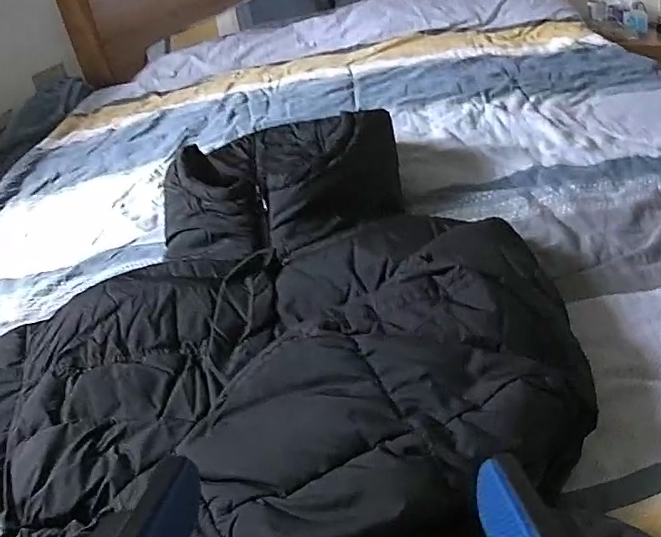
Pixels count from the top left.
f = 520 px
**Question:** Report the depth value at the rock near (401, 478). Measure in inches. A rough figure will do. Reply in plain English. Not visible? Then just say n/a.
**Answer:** n/a

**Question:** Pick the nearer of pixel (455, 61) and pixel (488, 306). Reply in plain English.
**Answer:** In this photo, of pixel (455, 61) and pixel (488, 306), the one closer to the camera is pixel (488, 306).

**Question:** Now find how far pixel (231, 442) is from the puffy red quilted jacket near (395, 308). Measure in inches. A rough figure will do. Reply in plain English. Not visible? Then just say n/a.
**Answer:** n/a

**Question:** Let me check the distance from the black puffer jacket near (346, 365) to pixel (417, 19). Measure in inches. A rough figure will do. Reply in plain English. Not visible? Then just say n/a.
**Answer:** The segment joining the black puffer jacket near (346, 365) and pixel (417, 19) has a length of 52 inches.

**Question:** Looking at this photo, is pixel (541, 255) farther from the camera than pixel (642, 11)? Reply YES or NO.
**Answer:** NO

